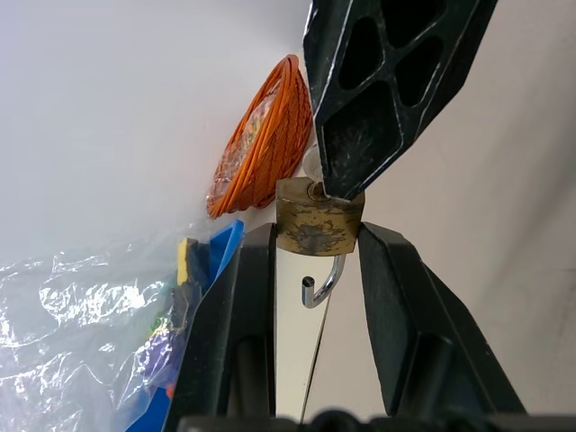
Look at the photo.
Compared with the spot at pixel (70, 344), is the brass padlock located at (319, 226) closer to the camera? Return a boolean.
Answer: True
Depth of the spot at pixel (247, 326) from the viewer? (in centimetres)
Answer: ~6.1 centimetres.
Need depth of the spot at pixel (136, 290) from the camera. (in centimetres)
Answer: ~47.0 centimetres.
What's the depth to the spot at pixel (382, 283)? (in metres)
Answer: ~0.077 metres.
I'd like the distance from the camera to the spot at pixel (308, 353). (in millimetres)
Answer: ~283 millimetres.
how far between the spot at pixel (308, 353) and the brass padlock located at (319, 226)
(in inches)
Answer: ~8.5 inches.
